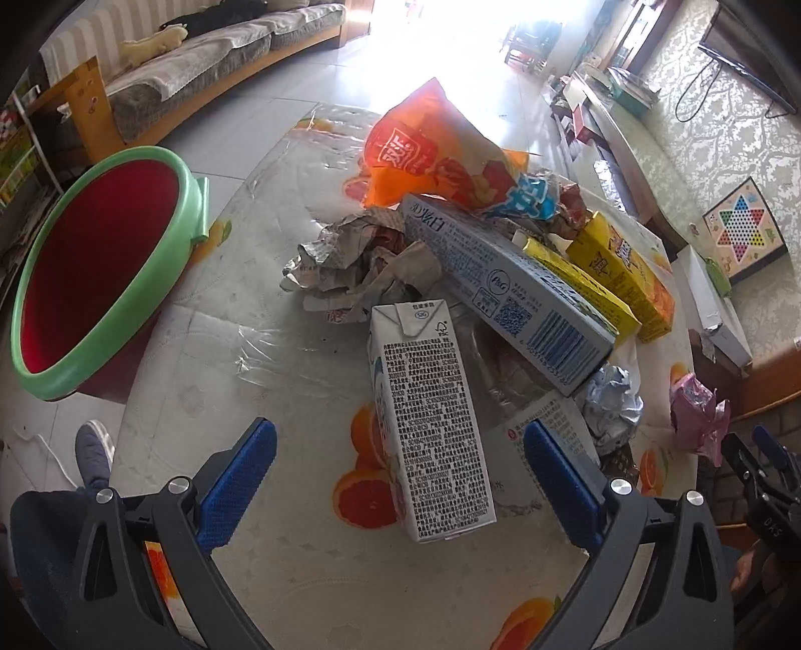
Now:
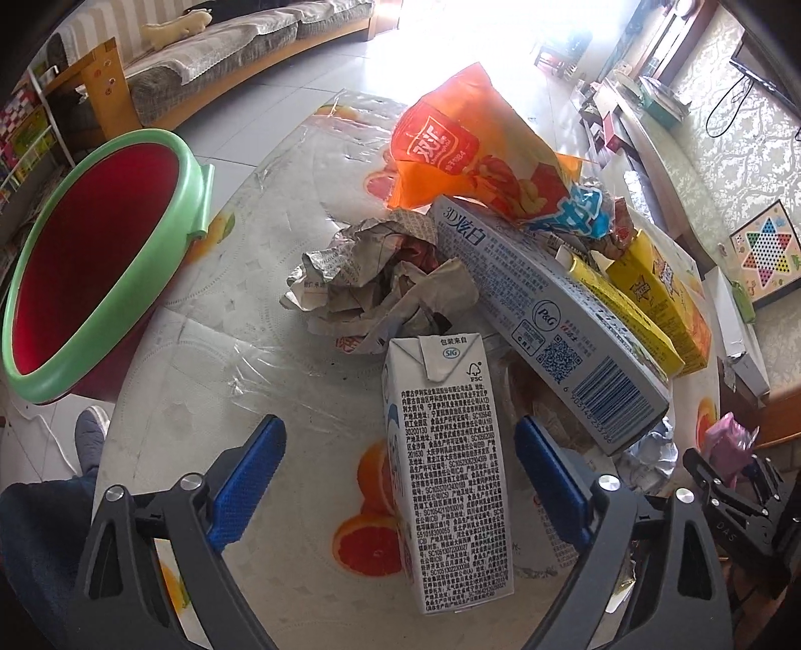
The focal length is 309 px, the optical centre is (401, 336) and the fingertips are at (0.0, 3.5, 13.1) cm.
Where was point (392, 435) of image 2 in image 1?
[378, 388]
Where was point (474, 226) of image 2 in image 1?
[435, 216]
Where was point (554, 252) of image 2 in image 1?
[511, 235]
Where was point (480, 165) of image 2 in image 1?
[439, 166]
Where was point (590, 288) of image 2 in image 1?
[541, 261]
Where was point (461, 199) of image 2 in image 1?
[425, 195]
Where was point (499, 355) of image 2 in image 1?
[466, 321]
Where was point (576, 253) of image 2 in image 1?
[531, 235]
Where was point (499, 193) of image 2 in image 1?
[458, 188]
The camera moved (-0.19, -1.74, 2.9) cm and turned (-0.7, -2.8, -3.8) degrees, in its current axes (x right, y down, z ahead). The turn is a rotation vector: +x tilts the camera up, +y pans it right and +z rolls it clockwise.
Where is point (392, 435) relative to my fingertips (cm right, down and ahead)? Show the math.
Same point in image 1: (378, 388)
Lens distortion: too large to triangulate
Depth by eye ≈ 12.0 cm
Right of the camera ≈ -0.4 cm
Down from the camera ≈ 4.0 cm
Offset = (right, down, depth) - fingertips = (-0.4, 4.0, 12.0) - (0.0, 3.5, 13.1) = (-0.4, 0.5, -1.1) cm
Between the fingers? yes
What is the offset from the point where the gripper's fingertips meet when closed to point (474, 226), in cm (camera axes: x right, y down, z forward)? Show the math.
Same point in image 1: (435, 216)
Lens distortion: too large to triangulate
Depth by eye ≈ 13.6 cm
Right of the camera ≈ 3.4 cm
Down from the camera ≈ -5.2 cm
Offset = (right, down, depth) - fingertips = (3.4, -5.2, 13.6) - (0.0, 3.5, 13.1) = (3.4, -8.7, 0.5) cm
Between the fingers? no
